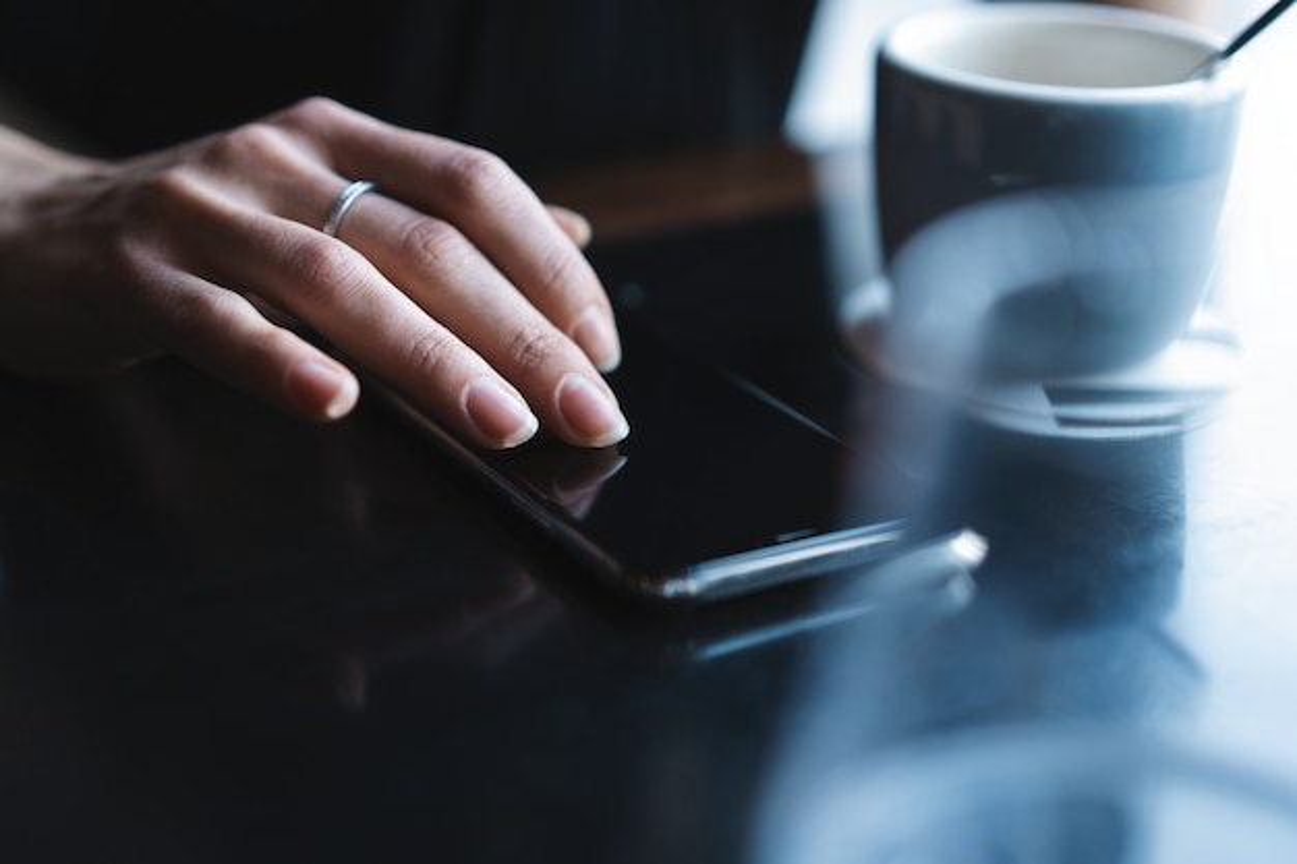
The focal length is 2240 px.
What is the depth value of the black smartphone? Roughly 52.6 centimeters.
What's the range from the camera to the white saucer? Roughly 58.7 centimeters.
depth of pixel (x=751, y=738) Roughly 46.3 centimeters.
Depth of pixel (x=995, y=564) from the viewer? Roughly 51.6 centimeters.
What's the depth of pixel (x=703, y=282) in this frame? Roughly 67.7 centimeters.
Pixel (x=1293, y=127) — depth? Roughly 76.5 centimeters.
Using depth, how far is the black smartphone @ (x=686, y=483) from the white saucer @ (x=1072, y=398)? Roughly 12.1 centimeters.
